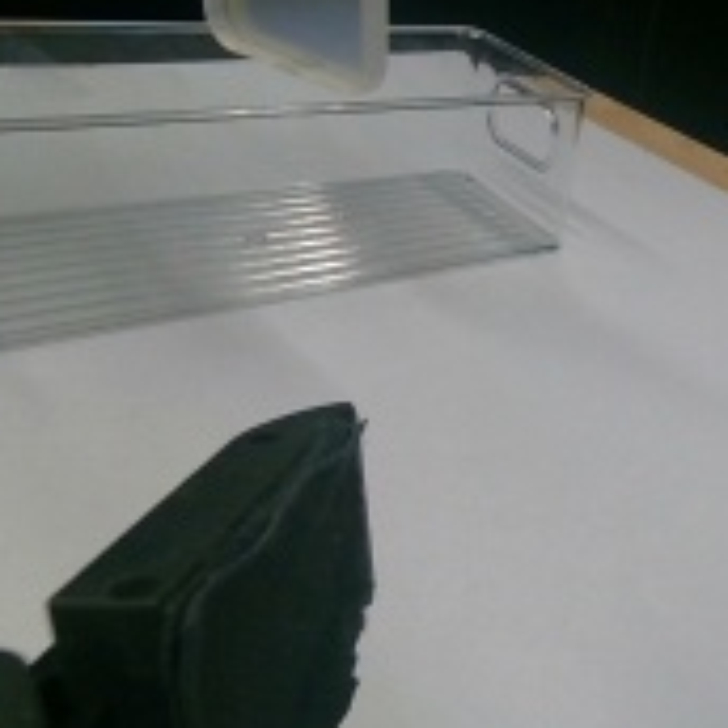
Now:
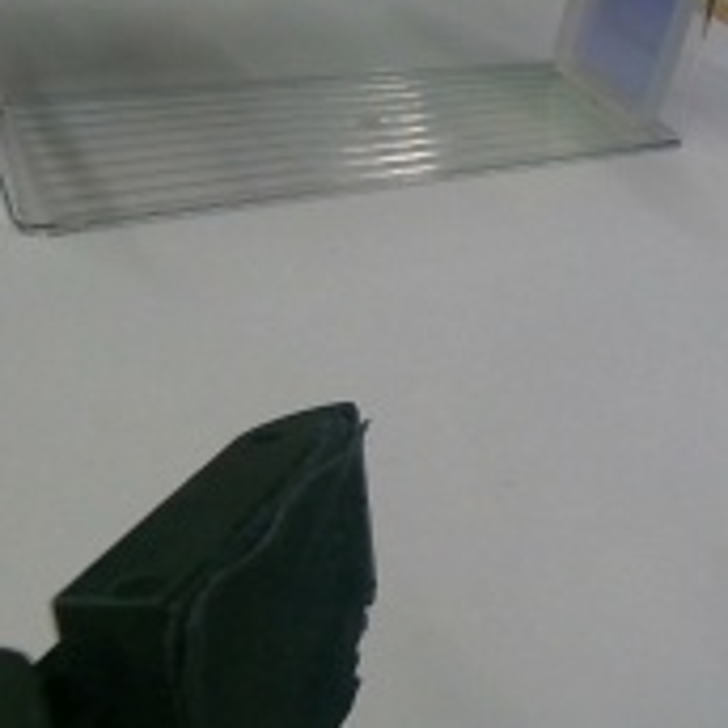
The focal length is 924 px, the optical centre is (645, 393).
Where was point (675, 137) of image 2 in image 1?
[553, 242]
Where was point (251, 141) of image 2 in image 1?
[138, 262]
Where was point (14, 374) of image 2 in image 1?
out of view
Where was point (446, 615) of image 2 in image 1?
hidden
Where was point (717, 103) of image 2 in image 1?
[596, 207]
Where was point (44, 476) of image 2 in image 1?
out of view
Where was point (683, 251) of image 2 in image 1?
[560, 350]
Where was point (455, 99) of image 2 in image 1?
[341, 213]
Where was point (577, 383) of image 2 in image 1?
[456, 482]
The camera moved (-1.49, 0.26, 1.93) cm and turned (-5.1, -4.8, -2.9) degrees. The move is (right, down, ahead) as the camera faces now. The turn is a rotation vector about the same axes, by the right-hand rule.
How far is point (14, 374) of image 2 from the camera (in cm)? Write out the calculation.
In image 1: out of view, so can't triangulate
Depth ≈ 22.5 cm
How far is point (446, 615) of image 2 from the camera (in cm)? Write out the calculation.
In image 1: hidden, so can't triangulate
Depth ≈ 19.5 cm
